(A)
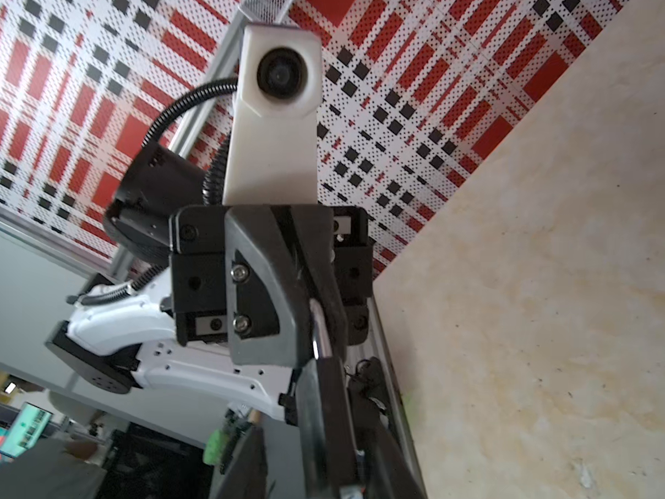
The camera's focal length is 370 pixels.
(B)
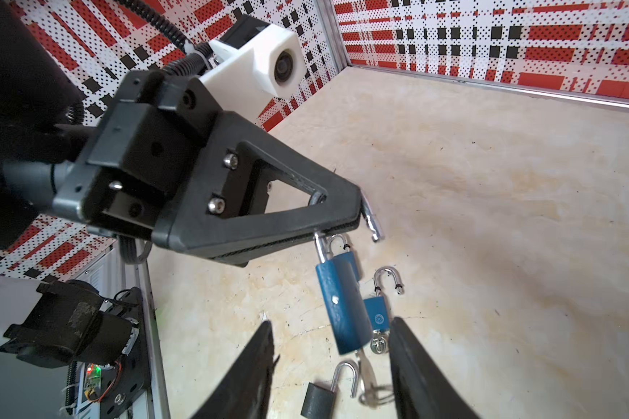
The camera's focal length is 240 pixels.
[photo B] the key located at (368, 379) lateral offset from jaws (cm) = right by 4
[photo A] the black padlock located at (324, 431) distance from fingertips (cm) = 1
